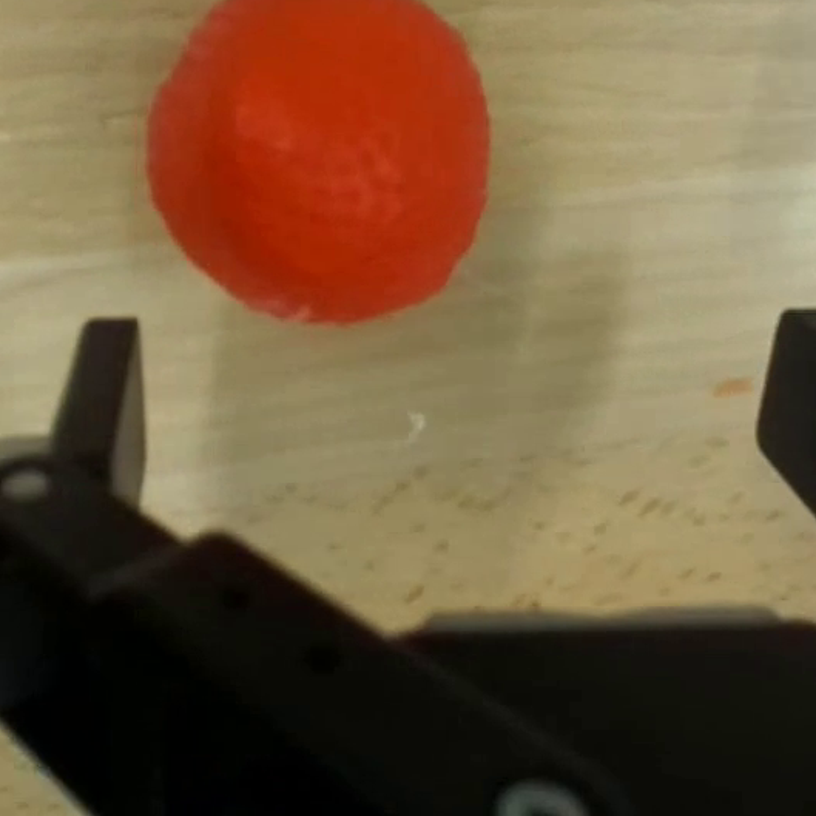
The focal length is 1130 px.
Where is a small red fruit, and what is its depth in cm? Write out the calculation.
Pixel: (315, 144)
Opposite edges: (147, 131), (489, 160)
Size in pixels = sqrt((489 - 147)^2 + (160 - 131)^2) = 343 px
True size: about 4.4 cm
Depth = focal length * true size / size in pixels = 1130 * 4.4 / 343 = 14.5 cm
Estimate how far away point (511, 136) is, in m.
0.17
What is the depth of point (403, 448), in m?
0.18
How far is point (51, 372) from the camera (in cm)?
17.6
